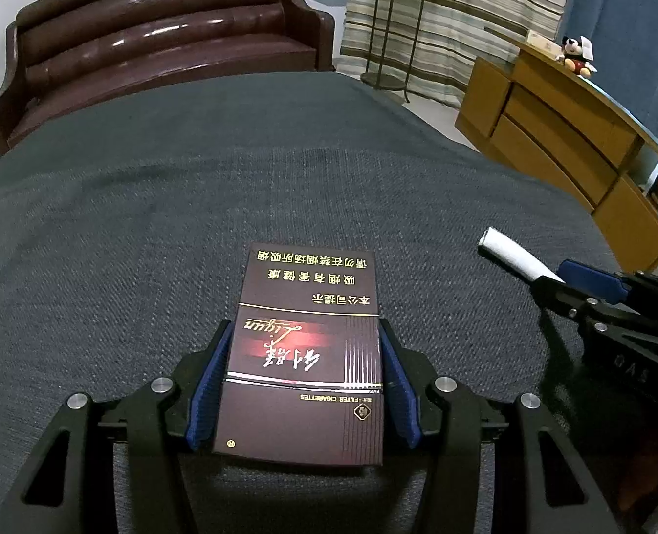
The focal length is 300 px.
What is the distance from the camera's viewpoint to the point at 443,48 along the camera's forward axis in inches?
56.02

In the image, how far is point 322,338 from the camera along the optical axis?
9.9 centimetres

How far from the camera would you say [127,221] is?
156mm

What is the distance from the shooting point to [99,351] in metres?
0.110

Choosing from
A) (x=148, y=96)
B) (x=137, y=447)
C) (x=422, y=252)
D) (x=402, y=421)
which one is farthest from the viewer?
(x=148, y=96)

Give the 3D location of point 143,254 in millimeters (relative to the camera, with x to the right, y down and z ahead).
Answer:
(-102, -6, 145)

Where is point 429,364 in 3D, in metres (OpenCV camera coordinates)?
(0.033, 0.031, 0.090)

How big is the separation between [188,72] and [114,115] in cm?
110.8

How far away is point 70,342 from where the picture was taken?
0.108m

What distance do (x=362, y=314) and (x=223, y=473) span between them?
0.081m

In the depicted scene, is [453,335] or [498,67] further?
[498,67]

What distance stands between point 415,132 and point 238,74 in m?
1.279

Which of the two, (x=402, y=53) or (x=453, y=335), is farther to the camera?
(x=402, y=53)

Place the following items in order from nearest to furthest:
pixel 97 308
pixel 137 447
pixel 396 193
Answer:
1. pixel 137 447
2. pixel 97 308
3. pixel 396 193

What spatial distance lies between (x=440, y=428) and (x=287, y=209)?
0.142 meters

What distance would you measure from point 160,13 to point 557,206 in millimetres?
1968

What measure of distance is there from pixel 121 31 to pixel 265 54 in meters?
0.911

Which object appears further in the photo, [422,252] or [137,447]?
[422,252]

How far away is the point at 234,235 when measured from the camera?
159mm

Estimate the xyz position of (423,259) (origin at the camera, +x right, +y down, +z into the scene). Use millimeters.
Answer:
(53, -4, 163)

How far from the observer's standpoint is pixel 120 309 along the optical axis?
125 millimetres

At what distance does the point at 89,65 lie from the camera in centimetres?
94.8

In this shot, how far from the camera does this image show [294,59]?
1250 mm
